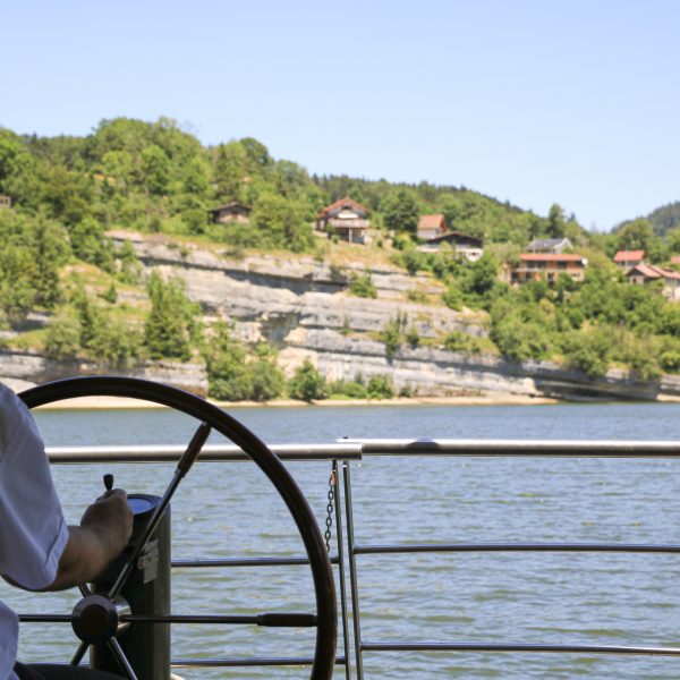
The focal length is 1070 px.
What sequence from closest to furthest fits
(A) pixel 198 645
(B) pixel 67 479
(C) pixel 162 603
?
(C) pixel 162 603, (A) pixel 198 645, (B) pixel 67 479

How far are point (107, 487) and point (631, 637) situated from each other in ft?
24.6

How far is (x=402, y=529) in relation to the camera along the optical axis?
656 inches

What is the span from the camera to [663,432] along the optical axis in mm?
53156

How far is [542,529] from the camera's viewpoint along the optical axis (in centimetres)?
1730

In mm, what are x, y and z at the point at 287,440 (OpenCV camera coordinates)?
(-2493, 4744, 50844)

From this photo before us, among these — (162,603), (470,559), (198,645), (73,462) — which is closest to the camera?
(162,603)

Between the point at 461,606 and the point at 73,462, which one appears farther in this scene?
the point at 461,606

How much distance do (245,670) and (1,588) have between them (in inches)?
139

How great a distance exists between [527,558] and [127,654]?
36.9 ft

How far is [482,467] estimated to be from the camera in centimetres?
3216

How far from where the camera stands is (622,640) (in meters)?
7.79

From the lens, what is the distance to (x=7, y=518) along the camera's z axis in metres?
0.89

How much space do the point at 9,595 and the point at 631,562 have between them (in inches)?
282

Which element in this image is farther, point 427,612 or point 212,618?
point 427,612

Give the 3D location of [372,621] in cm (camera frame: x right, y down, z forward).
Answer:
(26, 230, 880)

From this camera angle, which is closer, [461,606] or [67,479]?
[461,606]

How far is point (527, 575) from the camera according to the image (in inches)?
442

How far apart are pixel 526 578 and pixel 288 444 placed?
9.61 meters

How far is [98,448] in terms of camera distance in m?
1.97

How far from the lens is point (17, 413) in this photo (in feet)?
3.02

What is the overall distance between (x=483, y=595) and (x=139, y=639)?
8639 millimetres

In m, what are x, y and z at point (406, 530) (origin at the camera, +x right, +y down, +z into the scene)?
(1.02, 2.94, 16.53)
